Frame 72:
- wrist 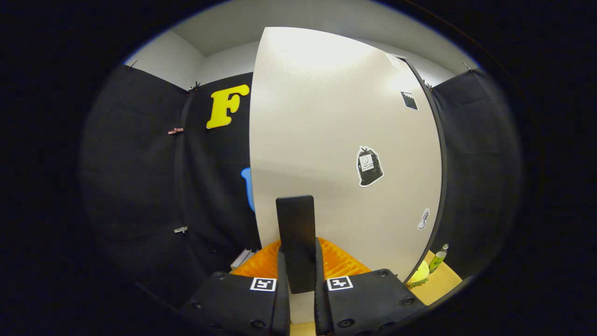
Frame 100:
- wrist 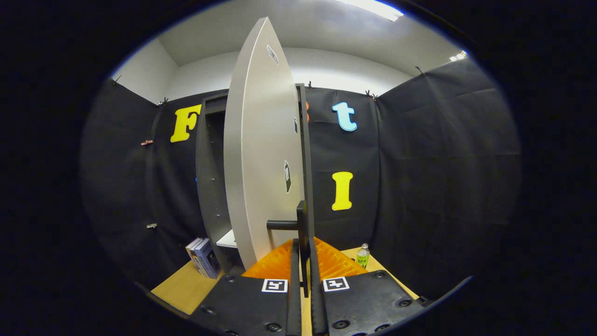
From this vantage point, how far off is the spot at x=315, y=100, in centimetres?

106.8

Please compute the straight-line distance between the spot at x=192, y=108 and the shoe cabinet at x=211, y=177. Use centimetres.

74.7

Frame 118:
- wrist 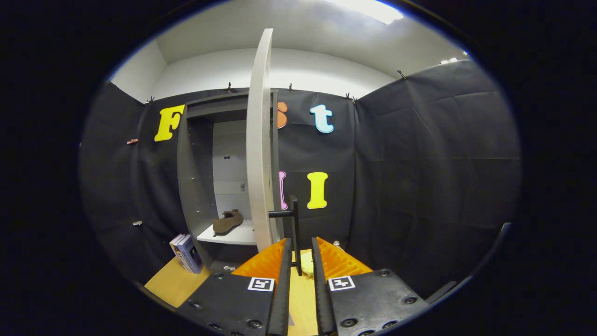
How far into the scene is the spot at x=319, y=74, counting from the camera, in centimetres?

130.3

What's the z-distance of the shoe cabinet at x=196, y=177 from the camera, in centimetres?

53.5

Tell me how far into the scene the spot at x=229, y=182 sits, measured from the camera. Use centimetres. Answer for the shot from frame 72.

72.8

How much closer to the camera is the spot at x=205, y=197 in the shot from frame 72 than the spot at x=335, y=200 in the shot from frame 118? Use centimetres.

56.5

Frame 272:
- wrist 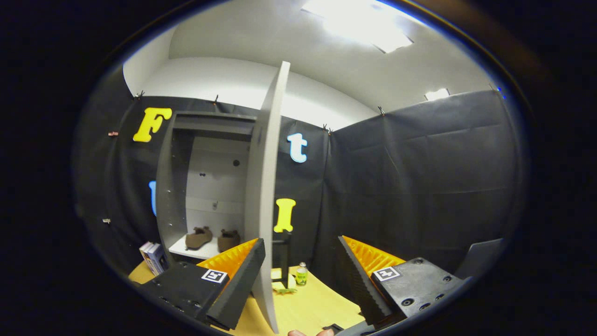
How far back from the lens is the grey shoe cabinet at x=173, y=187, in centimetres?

47.4

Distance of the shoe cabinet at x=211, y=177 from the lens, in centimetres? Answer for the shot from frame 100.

48.9

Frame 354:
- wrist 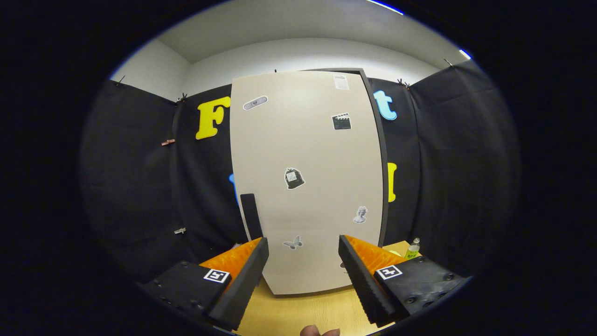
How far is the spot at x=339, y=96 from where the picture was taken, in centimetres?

33.6

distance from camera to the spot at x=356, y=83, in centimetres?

33.8

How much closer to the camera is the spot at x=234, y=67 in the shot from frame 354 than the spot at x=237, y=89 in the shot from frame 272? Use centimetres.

28.3

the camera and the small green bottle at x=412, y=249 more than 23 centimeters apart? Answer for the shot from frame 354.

yes

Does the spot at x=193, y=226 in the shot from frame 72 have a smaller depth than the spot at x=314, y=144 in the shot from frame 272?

yes

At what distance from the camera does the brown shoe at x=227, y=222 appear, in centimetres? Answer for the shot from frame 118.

54.5

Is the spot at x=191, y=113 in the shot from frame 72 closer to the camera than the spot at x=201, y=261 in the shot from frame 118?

no

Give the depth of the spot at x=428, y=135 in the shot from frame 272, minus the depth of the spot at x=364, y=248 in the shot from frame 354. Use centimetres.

52.8

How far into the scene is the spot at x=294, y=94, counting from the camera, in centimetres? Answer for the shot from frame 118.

111.4

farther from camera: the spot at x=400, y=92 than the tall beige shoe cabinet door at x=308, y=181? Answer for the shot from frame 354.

yes

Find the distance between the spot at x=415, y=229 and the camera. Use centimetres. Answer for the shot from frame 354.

101.4

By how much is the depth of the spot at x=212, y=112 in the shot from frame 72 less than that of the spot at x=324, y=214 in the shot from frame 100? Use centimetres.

40.6

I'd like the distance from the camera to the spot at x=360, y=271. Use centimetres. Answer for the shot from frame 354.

8.1

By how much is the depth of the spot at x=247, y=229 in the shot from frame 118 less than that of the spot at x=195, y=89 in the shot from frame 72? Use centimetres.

14.1

